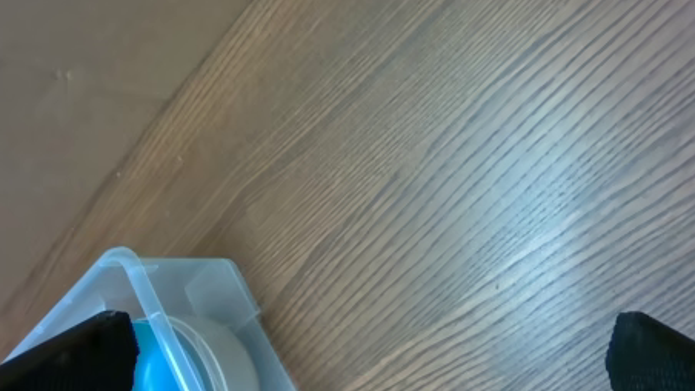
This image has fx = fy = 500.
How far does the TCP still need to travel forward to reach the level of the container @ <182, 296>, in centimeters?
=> 30.4cm
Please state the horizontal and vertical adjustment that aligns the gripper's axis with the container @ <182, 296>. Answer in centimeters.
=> left: 17.6cm, then down: 24.6cm
